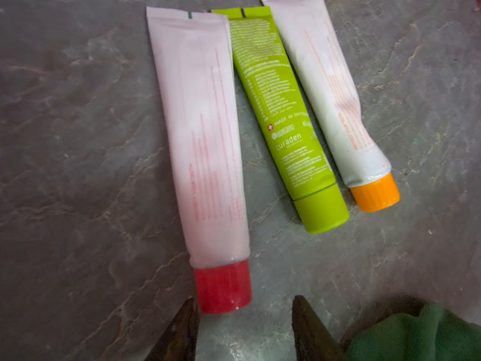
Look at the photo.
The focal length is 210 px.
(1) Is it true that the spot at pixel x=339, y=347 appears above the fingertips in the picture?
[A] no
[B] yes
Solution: [A] no
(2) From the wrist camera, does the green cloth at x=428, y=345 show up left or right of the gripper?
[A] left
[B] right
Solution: [B] right
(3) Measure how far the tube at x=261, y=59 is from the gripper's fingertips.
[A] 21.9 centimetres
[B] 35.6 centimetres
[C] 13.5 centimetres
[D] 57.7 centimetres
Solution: [C] 13.5 centimetres
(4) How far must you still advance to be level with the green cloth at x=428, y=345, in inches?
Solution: 0.7 inches.
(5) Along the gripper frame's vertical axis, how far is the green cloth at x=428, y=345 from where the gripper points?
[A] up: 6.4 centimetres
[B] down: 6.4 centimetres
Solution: [B] down: 6.4 centimetres
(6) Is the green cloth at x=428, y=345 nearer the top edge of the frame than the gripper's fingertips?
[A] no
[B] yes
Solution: [A] no
